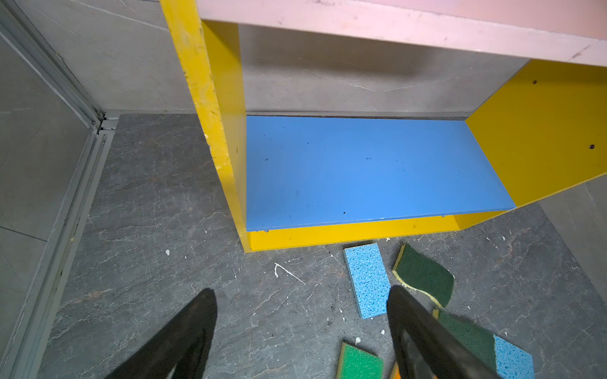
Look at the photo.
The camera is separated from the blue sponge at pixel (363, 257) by 0.438 metres.
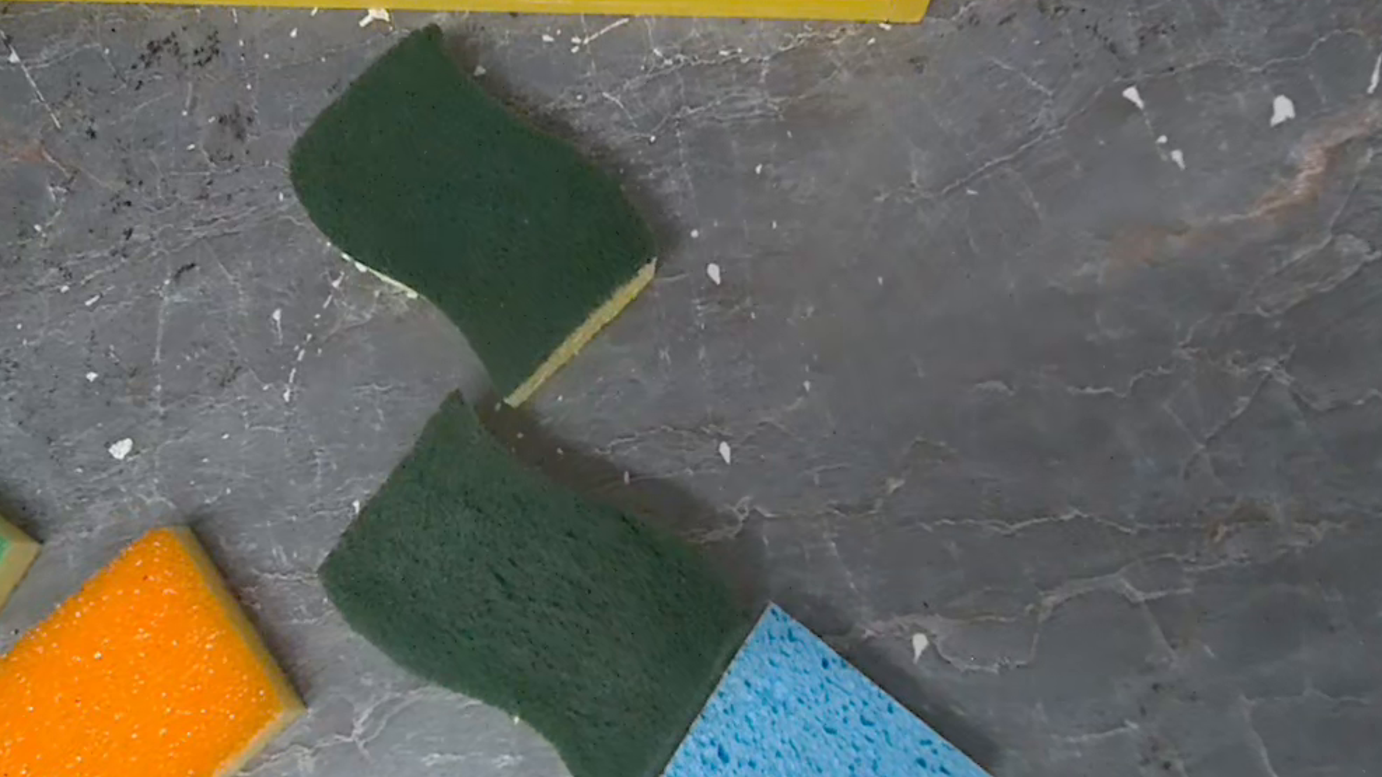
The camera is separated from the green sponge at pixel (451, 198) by 0.300 metres.
